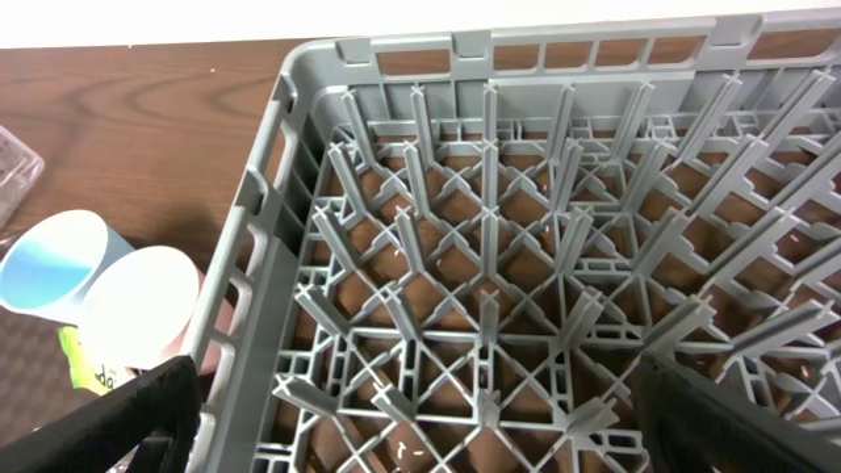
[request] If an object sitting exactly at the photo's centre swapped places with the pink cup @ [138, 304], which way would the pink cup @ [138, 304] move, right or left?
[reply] right
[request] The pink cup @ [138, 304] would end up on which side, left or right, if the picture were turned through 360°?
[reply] left
